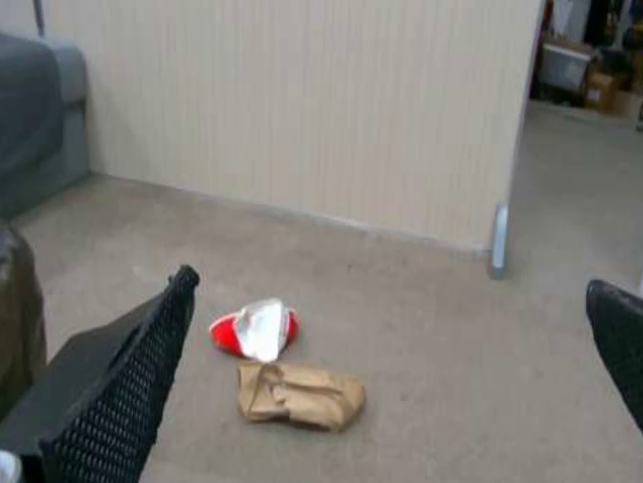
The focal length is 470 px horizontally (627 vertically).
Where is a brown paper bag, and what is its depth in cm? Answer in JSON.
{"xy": [317, 398], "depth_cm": 69.5}
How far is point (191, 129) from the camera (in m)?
1.327
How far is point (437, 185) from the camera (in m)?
1.279
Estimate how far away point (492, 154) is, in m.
1.233
